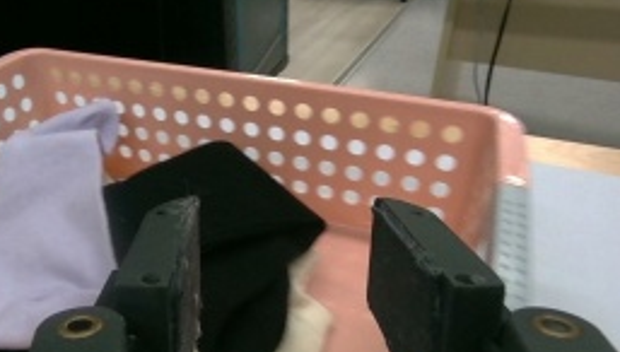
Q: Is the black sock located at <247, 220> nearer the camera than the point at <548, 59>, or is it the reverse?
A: The black sock located at <247, 220> is closest.
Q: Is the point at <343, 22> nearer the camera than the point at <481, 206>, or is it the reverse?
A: The point at <481, 206> is closest.
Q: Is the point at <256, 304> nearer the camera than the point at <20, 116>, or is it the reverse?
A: The point at <256, 304> is closest.
